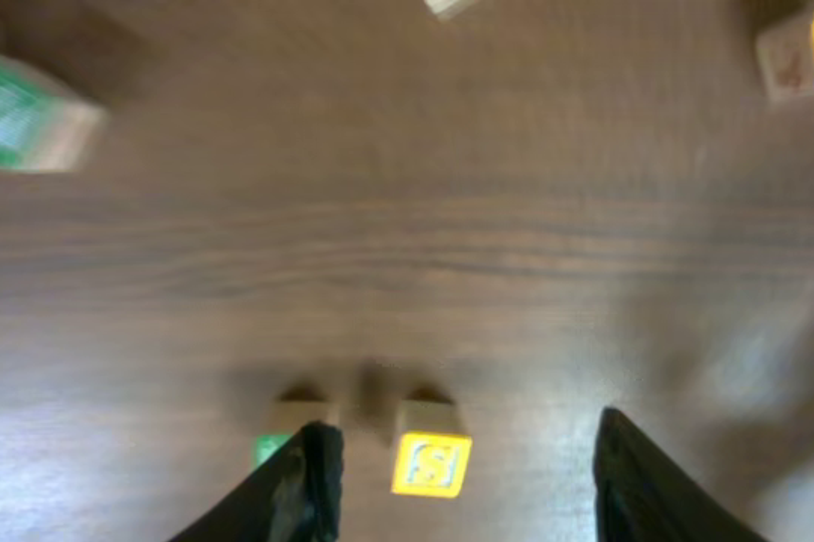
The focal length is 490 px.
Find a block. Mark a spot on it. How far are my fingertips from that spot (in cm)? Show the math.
Where the fingertips would meet: at (445, 446), depth ≈ 9.5 cm
Block: at (435, 443), depth ≈ 21.6 cm
Forward = object depth − fingertip depth = 21.6 − 9.5 = 12.1 cm
Right of the fingertips ≈ -0.6 cm
Down from the fingertips ≈ 4.1 cm
Total distance = √(forward² + right² + down²) = √(12.1² + (-0.6)² + 4.1²) = 12.8 cm
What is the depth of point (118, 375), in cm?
22.0
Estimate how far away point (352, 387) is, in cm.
23.6
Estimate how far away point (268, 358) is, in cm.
22.8
